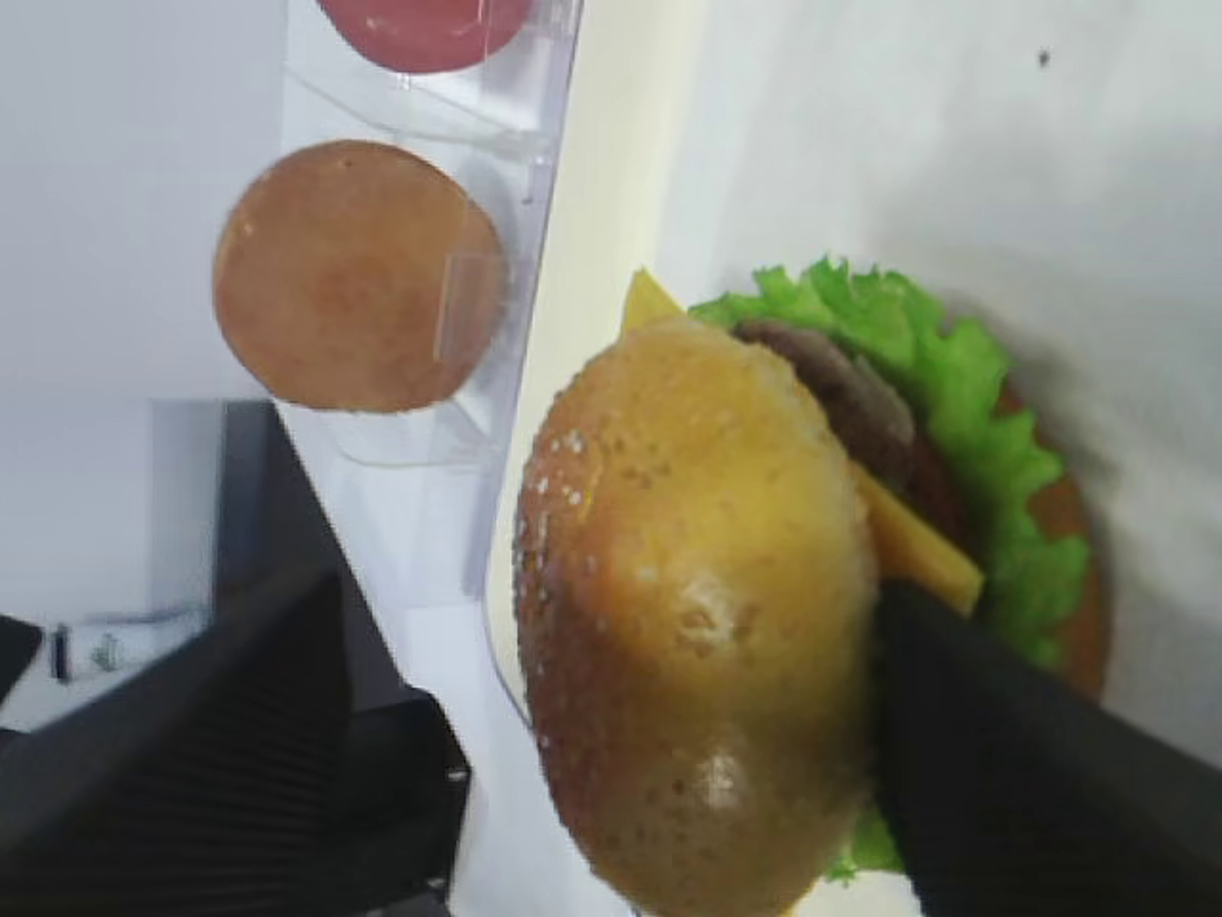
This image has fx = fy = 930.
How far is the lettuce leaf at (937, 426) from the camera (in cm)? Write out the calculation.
Physical size ~ 7.0 cm
Endpoints: (798, 278), (1083, 582)
Size in pixels = sqrt((1083 - 798)**2 + (582 - 278)**2) = 417 px
Depth = focal length * physical size / size in pixels = 930 * 7.0 / 417 = 15.6 cm
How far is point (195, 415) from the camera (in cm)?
93.7
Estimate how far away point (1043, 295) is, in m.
0.16
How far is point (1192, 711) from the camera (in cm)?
13.9
